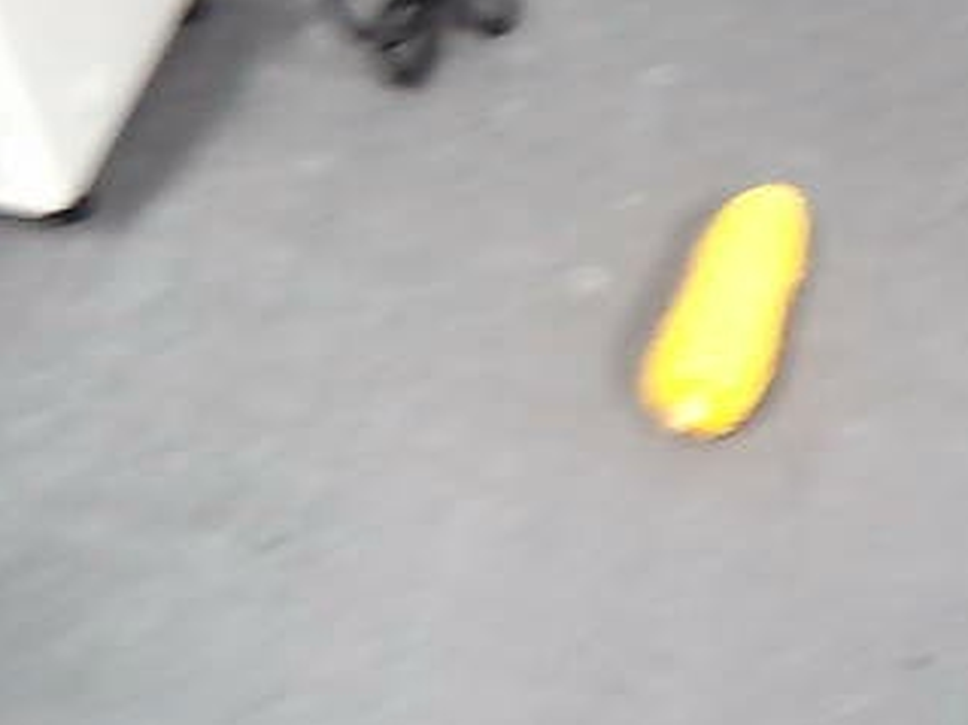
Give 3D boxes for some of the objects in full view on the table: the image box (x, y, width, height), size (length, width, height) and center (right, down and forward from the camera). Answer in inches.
1. yellow corn cob: [637, 182, 173, 255]; [4.9, 1.8, 1.4]; [4.1, -0.7, 22.2] in

